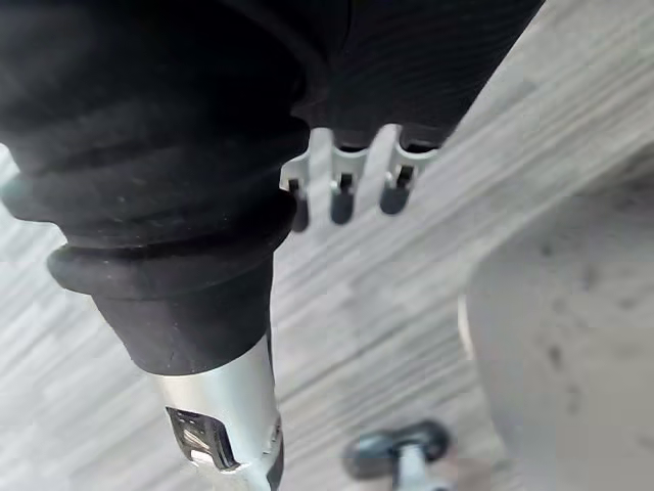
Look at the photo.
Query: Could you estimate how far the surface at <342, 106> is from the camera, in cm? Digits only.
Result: 8.2
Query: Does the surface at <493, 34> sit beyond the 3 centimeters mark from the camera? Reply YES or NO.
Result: YES
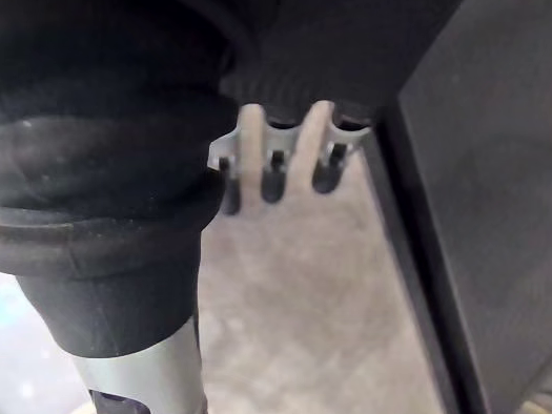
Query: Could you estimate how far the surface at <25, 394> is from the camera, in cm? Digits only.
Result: 48.2
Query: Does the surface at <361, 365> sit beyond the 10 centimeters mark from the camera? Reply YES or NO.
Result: YES
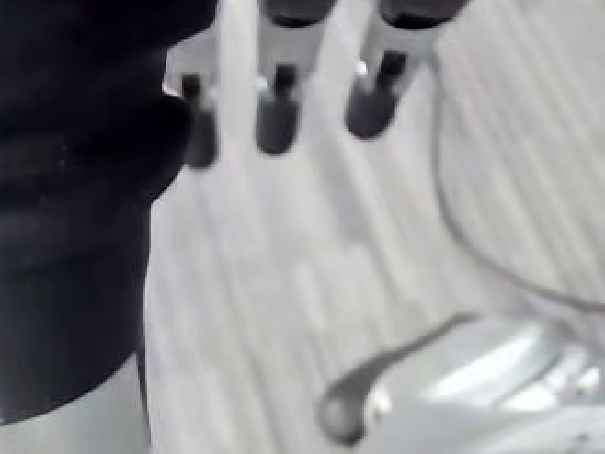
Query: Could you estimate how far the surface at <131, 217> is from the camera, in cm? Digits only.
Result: 6.1
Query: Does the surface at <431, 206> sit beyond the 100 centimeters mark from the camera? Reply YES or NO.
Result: NO
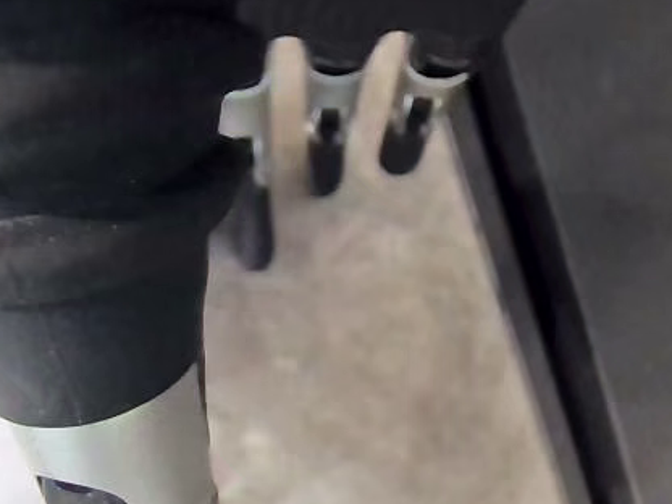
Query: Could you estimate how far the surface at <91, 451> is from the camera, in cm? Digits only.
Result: 6.9
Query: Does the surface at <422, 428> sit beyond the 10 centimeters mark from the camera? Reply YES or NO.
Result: YES
